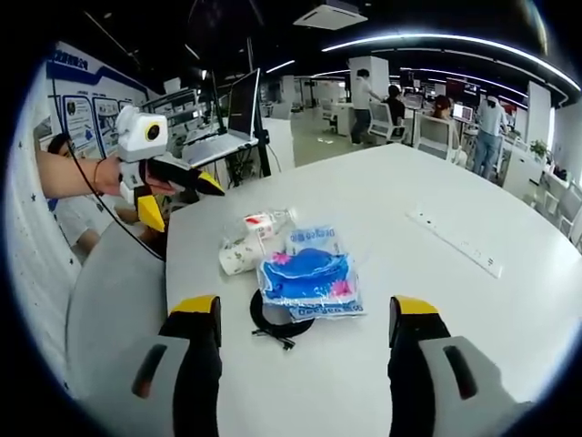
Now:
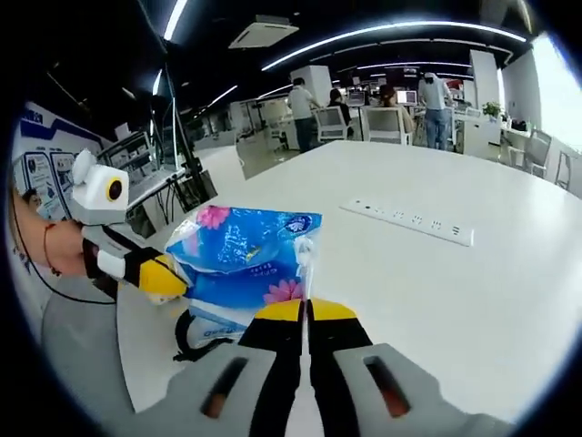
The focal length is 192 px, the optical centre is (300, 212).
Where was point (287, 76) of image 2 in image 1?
[346, 61]
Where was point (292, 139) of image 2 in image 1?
[342, 125]
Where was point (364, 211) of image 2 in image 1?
[425, 225]
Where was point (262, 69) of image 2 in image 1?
[322, 50]
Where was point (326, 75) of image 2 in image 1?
[386, 69]
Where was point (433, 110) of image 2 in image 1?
[486, 133]
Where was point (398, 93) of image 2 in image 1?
[455, 106]
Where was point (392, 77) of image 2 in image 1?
[452, 90]
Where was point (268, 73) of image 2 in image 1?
[328, 54]
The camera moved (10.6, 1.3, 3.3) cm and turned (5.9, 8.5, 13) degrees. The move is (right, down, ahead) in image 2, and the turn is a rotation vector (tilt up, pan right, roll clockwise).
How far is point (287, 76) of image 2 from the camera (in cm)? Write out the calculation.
Match in image 1: (346, 61)
Lens distortion: too large to triangulate
Estimated depth ≈ 437.6 cm
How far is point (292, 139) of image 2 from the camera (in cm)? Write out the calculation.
Match in image 1: (342, 125)
Lens distortion: too large to triangulate
Estimated depth ≈ 408.6 cm
